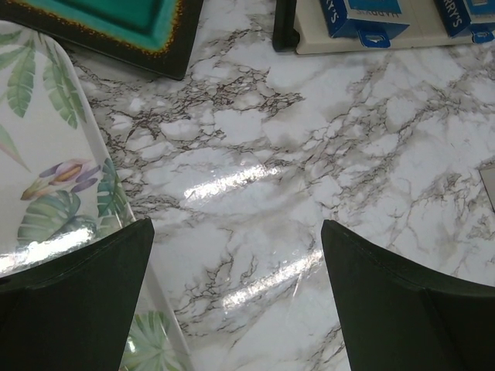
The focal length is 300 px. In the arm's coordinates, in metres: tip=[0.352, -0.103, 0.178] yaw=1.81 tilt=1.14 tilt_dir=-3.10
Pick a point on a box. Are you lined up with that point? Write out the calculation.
Box: at (375, 21)
Spot straight below the gripper: (177, 242)
Gap right in the picture ≈ 0.209 m
Gap up in the picture ≈ 0.267 m
Picture right, in the arm's axes = (cos(yaw), sin(yaw)) = (cos(1.81), sin(1.81)) = (-0.237, 0.972)
Picture up, in the arm's axes = (-sin(yaw), cos(yaw)) = (-0.972, -0.237)
Move = gap right * picture right + gap up * picture up = 0.209 * (-0.237, 0.972) + 0.267 * (-0.972, -0.237) = (-0.309, 0.140) m
Goal = tip + move = (0.352, -0.103) + (-0.309, 0.140) = (0.043, 0.037) m
Distance to move = sqrt((-0.309)^2 + 0.140^2) = 0.339 m
Lined up (within 0.02 m)? 0.339 >= 0.02, so no
